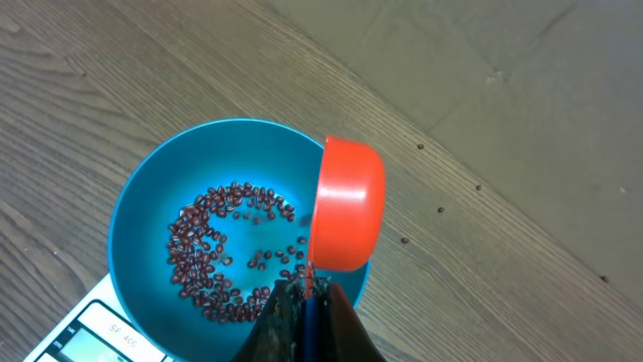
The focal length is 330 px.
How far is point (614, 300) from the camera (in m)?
0.439
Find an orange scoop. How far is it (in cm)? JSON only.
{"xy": [352, 185], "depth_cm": 12.8}
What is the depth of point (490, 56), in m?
0.342
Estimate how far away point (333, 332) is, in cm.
6.4
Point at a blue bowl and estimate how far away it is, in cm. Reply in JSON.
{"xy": [255, 151], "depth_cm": 26.5}
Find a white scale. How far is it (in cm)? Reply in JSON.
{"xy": [94, 336], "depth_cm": 22.8}
